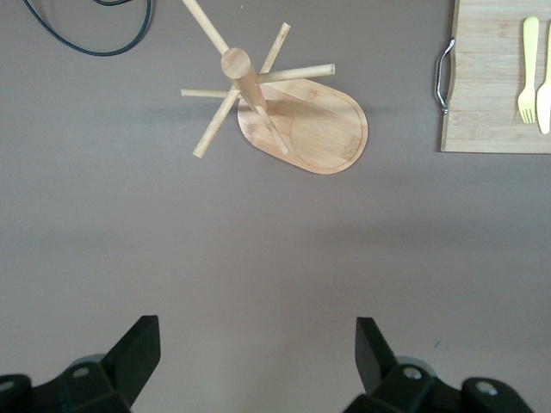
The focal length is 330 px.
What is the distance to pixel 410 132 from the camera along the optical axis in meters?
0.561

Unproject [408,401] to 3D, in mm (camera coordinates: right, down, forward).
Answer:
(36, 53, 92)

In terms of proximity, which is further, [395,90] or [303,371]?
[303,371]

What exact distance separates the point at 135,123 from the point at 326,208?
1.172 ft

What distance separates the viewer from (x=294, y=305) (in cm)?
61.5

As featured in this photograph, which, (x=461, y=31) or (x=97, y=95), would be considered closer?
(x=461, y=31)

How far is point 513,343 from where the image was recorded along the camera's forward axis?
0.625 metres

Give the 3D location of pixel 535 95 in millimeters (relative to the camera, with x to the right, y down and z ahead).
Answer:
(413, -185, 531)

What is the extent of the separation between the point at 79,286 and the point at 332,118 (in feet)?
1.792

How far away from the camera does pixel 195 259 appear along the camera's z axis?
602 mm

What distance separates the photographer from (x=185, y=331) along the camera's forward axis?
0.627m

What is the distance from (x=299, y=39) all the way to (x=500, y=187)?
426 mm

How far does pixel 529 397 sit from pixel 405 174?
20.02 inches

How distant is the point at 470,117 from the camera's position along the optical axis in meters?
0.540

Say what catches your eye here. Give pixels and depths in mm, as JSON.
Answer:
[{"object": "rack", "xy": [303, 126], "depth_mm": 551}]

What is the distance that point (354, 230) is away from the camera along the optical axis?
59.0 cm

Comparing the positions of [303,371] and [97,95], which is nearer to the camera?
[97,95]

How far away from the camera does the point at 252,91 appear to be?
34.4cm
